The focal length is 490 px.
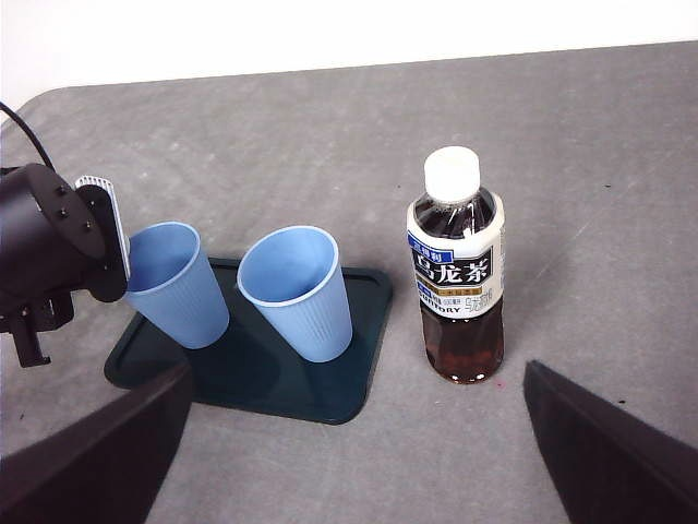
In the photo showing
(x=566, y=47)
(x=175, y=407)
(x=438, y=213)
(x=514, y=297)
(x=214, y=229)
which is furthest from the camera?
(x=566, y=47)

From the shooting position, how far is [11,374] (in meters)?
0.505

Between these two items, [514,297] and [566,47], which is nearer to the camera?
[514,297]

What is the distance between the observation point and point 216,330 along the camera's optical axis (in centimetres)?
47.1

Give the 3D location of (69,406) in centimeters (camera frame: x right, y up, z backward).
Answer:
(-27.2, -13.8, -46.6)

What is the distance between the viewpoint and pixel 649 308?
0.414 metres

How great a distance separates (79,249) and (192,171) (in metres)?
0.396

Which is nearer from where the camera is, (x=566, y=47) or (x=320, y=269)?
(x=320, y=269)

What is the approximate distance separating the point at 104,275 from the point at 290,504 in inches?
8.47

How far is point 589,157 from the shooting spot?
541 mm

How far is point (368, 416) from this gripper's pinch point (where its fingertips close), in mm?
295

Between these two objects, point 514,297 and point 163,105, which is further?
point 163,105

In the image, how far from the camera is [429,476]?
1.191 feet

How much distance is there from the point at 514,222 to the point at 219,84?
1.859 feet

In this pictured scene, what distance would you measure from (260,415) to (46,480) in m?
0.363

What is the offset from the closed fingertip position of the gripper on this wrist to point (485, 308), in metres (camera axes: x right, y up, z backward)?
(0.084, -0.002, -0.203)

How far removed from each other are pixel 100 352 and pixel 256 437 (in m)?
0.207

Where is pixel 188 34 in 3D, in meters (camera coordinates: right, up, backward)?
(-0.274, 0.365, -0.799)

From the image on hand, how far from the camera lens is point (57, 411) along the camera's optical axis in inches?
18.33

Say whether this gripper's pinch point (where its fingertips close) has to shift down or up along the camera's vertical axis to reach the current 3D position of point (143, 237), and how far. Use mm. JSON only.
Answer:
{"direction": "up", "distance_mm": 50}

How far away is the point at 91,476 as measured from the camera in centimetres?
8.4

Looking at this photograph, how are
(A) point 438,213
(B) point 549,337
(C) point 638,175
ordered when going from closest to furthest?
1. (A) point 438,213
2. (B) point 549,337
3. (C) point 638,175

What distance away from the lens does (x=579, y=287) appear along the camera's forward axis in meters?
0.440

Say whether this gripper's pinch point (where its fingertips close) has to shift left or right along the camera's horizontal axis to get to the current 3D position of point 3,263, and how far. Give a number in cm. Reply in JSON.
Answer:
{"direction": "left", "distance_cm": 20.5}

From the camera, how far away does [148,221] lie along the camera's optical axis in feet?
2.053

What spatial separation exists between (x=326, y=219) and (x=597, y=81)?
388 mm

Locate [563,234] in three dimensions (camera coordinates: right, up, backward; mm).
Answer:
(200, 25, -481)
